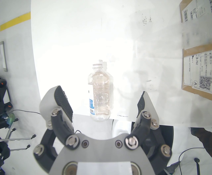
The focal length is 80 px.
1. What's farther from the viewpoint: the brown cardboard box near (186, 79) or the white table near (74, 41)?
The white table.
2. What's farther from the viewpoint: point (76, 128) or point (86, 50)?
Point (76, 128).
3. What's farther from the viewpoint: point (25, 107) or point (73, 32)?
Point (25, 107).
4. Depth to point (38, 7), please. (in cm)
25.3 cm.
5. depth of point (116, 42)
(in cm)
23.2 cm.
6. Tell me the distance between the white table near (74, 41) and the brown cardboard box near (186, 79). (in cm)
34.7 cm.
7. Please tell me the depth of point (100, 90) as seen from the camera. (in cm)
23.5 cm.
8. I'm wondering how far point (100, 90) is from point (73, 32). (in cm)
20.9 cm.
